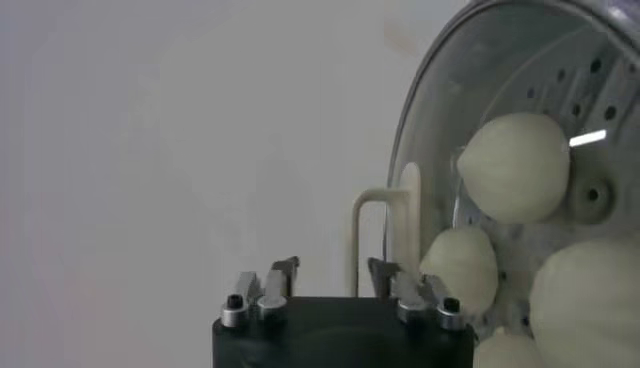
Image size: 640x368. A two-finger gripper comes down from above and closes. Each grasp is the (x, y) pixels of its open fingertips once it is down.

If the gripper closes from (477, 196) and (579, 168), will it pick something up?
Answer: Yes

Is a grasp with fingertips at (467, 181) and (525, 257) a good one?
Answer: No

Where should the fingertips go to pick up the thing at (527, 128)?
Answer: [[492, 222], [536, 103]]

